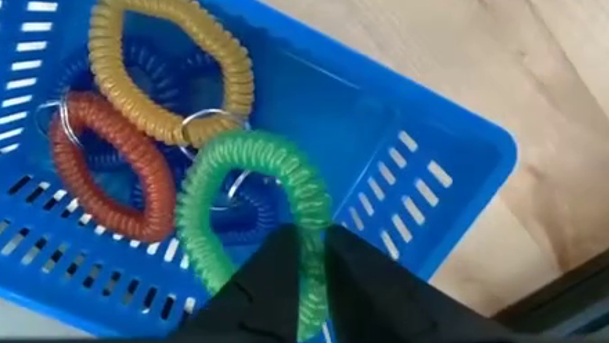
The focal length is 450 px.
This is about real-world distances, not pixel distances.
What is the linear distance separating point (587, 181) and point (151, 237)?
0.561ft

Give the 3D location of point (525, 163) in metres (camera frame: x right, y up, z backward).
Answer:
(0.086, 0.003, -0.183)

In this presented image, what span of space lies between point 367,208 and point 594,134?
0.301 feet

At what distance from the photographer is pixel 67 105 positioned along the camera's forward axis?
14.1 cm

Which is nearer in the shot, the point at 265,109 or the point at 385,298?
the point at 385,298

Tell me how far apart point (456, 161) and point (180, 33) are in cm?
10.2

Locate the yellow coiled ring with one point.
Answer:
(169, 60)

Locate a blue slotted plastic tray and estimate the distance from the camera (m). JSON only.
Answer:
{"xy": [414, 184], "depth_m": 0.149}

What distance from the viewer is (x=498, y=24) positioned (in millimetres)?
161

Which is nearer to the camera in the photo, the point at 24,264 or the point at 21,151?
the point at 24,264

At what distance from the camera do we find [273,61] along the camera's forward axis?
16.2cm

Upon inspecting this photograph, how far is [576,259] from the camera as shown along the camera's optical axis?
0.655ft

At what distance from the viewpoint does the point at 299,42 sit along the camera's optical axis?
0.107 meters

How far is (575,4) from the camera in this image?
0.159 m

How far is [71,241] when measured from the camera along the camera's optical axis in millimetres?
158

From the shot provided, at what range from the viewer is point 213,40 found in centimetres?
14.0

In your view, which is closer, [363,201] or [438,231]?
[438,231]

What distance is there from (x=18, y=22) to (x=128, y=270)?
90 mm

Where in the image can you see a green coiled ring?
(247,191)

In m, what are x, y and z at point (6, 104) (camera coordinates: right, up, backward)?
(-0.103, 0.023, -0.148)
